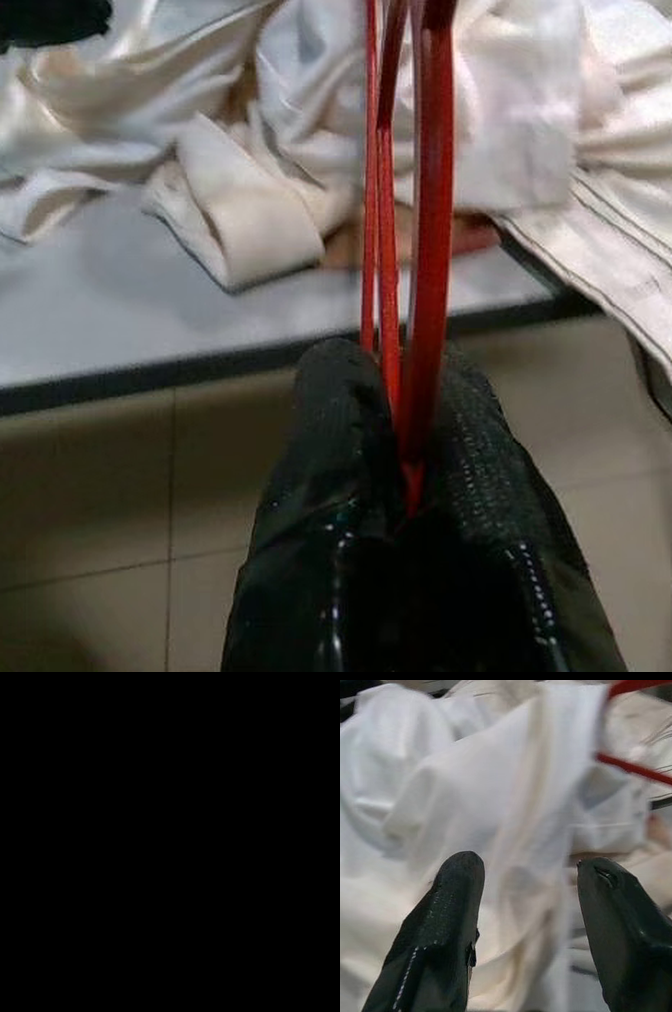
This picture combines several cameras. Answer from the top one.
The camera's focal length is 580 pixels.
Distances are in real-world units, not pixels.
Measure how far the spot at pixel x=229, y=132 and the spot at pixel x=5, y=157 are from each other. 10.1 cm.
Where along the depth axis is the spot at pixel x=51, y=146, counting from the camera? 22.6 cm.
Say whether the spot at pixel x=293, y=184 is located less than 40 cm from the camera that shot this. Yes.
